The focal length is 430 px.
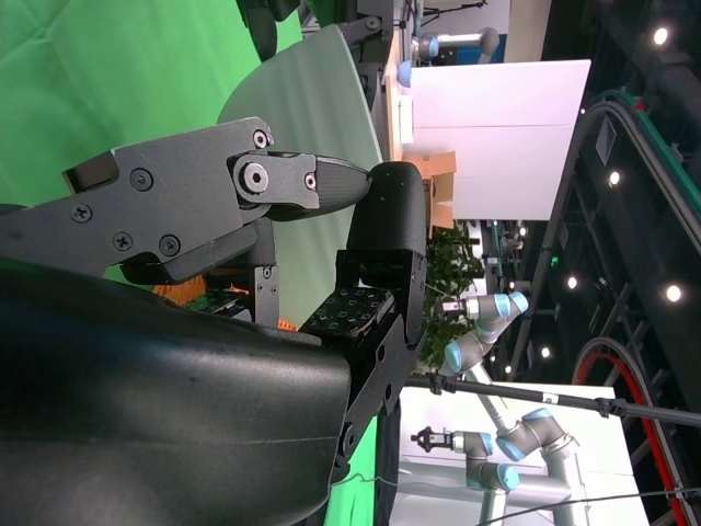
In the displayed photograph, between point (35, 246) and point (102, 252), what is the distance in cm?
1.2

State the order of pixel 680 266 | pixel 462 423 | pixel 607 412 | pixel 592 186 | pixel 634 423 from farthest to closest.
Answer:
pixel 592 186
pixel 634 423
pixel 680 266
pixel 462 423
pixel 607 412

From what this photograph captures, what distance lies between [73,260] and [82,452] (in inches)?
1.52

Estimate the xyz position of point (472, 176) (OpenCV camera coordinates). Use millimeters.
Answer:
(778, -565, 2831)

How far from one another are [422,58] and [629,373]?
3658 millimetres

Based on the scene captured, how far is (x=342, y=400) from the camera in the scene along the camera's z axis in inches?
4.06

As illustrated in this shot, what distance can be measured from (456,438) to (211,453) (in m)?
1.546

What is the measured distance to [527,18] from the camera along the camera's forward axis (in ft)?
17.459

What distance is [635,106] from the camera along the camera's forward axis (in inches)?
164.17

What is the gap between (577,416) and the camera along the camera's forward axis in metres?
1.942

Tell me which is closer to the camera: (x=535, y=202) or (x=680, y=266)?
(x=535, y=202)

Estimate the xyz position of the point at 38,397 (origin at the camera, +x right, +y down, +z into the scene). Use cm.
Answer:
(-4.5, 1.9, 6.0)

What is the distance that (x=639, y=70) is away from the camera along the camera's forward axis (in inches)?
168.03

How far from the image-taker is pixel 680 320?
3425 millimetres

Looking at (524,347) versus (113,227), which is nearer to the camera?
(113,227)

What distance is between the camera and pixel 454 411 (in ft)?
6.632

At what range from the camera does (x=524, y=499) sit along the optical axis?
150.1 cm

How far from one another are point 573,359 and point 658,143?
2824mm

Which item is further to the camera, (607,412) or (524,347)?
(524,347)

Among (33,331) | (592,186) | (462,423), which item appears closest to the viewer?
(33,331)

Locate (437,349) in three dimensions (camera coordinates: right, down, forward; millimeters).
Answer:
(833, 888, 4337)

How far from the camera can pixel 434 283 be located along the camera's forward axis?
497.0 cm

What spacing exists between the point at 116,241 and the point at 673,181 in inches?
169.27
